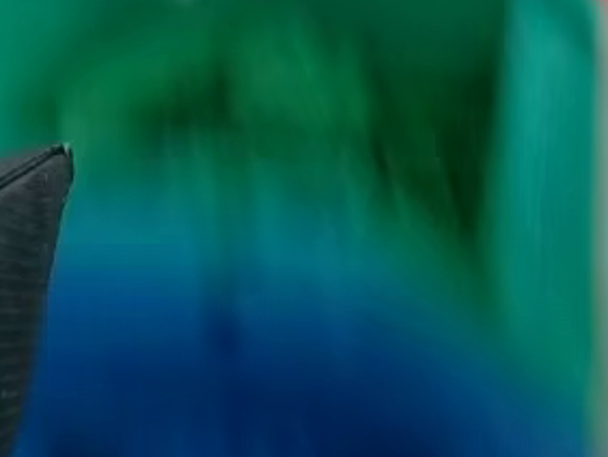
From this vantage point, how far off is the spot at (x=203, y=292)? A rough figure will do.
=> around 12 centimetres
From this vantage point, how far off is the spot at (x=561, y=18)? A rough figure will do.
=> around 19 centimetres
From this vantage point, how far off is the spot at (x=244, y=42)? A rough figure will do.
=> around 22 centimetres
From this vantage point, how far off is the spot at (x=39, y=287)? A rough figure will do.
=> around 9 centimetres
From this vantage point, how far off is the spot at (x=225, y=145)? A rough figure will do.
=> around 21 centimetres
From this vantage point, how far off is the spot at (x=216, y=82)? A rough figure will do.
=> around 22 centimetres
